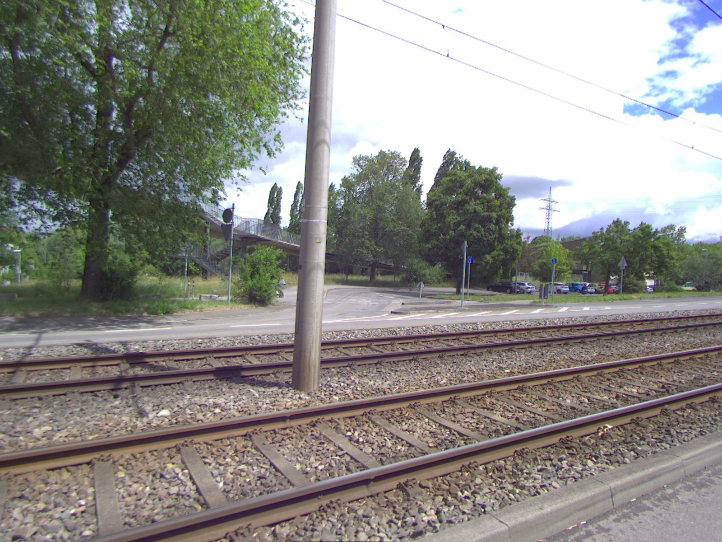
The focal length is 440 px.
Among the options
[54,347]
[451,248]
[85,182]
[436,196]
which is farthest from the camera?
[436,196]

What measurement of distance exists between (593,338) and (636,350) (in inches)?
60.7

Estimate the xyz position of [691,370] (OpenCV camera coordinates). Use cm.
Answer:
(572, 165, 783)

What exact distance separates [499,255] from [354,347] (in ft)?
99.8

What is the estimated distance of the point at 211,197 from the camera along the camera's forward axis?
1664cm

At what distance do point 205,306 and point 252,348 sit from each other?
30.8 feet

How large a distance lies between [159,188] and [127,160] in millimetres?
2198

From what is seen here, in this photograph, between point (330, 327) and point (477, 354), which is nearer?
point (477, 354)

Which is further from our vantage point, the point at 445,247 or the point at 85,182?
the point at 445,247

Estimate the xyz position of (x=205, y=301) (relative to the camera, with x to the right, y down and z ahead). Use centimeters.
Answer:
(-601, 112, 1708)

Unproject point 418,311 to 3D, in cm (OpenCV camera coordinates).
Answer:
(230, 153, 1769)

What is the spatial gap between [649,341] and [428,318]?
5698 millimetres

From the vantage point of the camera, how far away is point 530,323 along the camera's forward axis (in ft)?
40.5

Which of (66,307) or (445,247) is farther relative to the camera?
(445,247)

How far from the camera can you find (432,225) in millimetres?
43459

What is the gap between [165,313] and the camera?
14340 mm

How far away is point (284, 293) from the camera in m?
24.9

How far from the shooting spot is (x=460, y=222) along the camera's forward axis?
35622 millimetres

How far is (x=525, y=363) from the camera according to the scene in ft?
24.5

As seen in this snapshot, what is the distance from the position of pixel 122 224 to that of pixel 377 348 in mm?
12046

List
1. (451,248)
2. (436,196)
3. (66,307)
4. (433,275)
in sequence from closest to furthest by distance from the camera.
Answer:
1. (66,307)
2. (451,248)
3. (436,196)
4. (433,275)

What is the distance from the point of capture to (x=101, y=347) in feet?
23.3

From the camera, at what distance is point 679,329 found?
41.5ft
